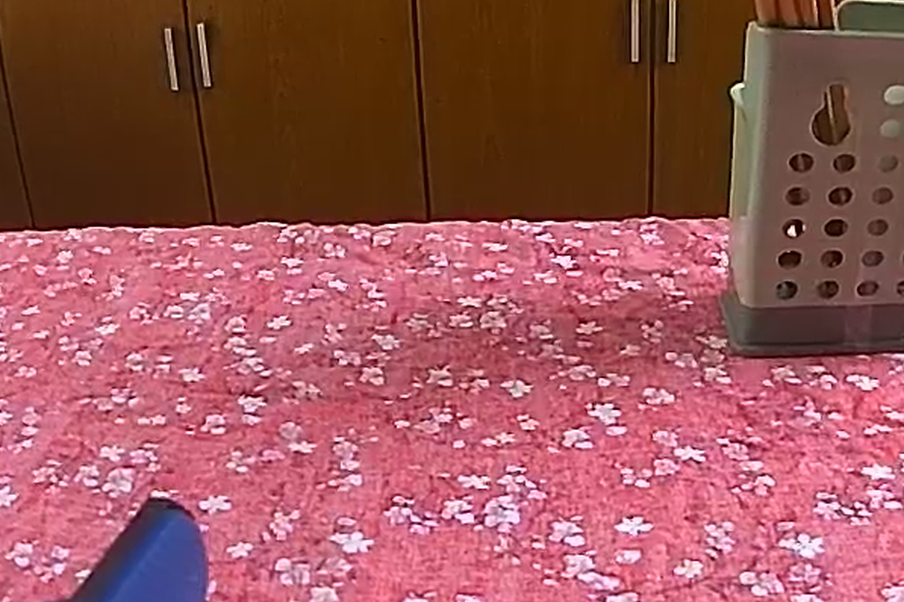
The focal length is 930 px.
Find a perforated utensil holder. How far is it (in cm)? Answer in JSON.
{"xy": [886, 141], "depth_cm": 35.6}
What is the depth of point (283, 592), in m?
0.265
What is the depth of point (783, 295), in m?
0.391
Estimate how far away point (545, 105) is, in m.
1.512
